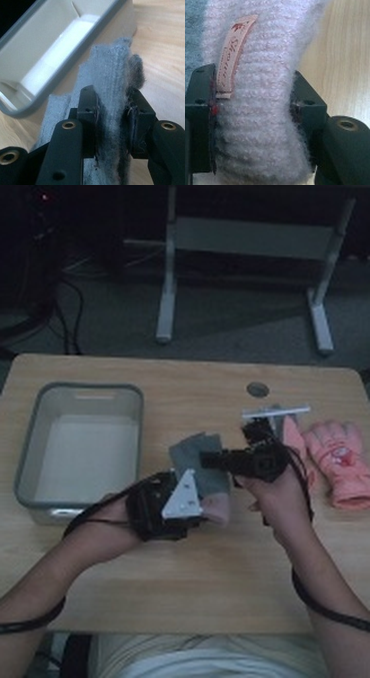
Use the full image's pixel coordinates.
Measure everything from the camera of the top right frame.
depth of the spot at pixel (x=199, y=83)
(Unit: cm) 8.6 centimetres
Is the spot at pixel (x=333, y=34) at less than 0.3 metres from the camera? yes
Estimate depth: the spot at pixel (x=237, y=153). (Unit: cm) 8.5 centimetres
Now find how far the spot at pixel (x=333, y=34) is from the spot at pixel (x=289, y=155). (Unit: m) 0.184 metres
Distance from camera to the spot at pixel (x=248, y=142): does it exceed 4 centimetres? yes
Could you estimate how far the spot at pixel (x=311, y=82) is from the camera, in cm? 22.5 centimetres
